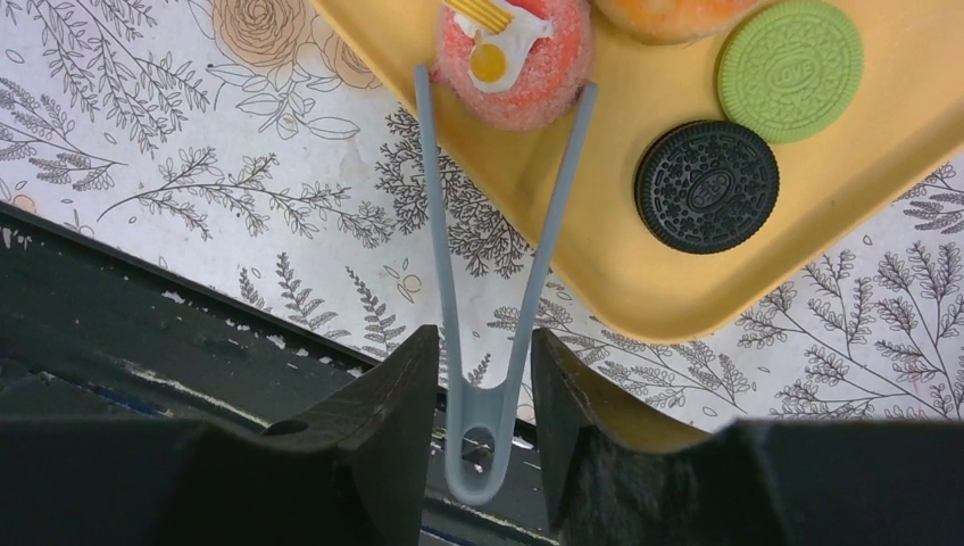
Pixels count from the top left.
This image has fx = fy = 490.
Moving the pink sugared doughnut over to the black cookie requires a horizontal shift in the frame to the right.
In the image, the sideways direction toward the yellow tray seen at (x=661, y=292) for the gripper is right.
